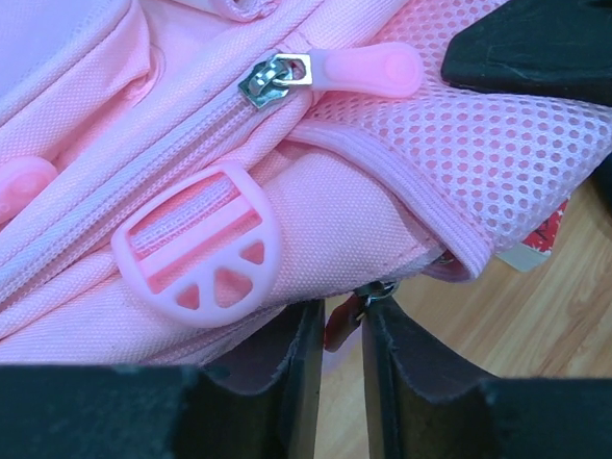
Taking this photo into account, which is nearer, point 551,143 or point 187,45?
point 551,143

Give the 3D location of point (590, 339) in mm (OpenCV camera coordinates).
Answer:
(197, 77, 293)

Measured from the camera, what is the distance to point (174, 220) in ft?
0.37

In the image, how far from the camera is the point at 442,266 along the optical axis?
0.12 metres

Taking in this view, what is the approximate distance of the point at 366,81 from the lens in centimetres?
11.2

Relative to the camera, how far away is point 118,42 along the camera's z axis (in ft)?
0.40

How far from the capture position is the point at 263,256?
107 millimetres

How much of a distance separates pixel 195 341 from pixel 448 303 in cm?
22.0

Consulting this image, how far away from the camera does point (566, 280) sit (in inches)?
12.19

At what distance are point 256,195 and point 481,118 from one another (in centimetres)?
5.7

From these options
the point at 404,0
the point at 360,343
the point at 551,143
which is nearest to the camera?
the point at 551,143

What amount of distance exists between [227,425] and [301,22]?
4.03 inches

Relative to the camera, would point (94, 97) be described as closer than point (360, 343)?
Yes

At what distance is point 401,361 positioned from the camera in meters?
0.08

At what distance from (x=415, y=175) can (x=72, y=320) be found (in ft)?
0.30

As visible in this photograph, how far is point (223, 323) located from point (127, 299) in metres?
0.03

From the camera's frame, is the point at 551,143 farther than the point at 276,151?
No

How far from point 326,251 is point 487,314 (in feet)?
0.74

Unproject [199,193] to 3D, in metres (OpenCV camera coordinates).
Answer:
(-0.026, -0.009, 0.113)

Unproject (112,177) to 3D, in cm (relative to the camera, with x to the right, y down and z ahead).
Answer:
(-4.8, -1.3, 11.6)

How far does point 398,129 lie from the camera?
11.1cm

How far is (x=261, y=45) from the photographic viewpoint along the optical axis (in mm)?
114

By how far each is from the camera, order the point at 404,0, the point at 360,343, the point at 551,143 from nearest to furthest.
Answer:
1. the point at 551,143
2. the point at 404,0
3. the point at 360,343
